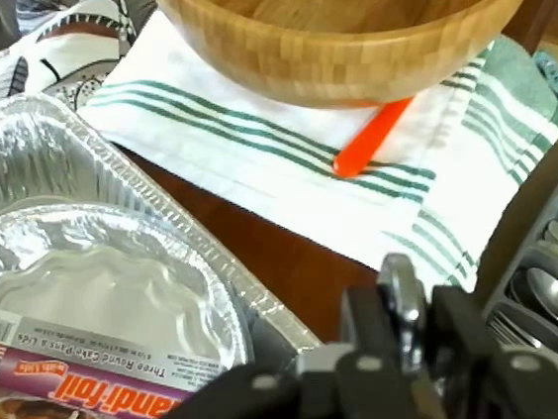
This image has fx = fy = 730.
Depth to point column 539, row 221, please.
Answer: 64.9 cm
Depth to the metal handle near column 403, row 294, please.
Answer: 15.5 cm
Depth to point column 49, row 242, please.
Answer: 46.3 cm
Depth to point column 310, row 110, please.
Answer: 55.9 cm
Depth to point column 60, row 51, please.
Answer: 91.8 cm
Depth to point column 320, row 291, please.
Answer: 49.4 cm
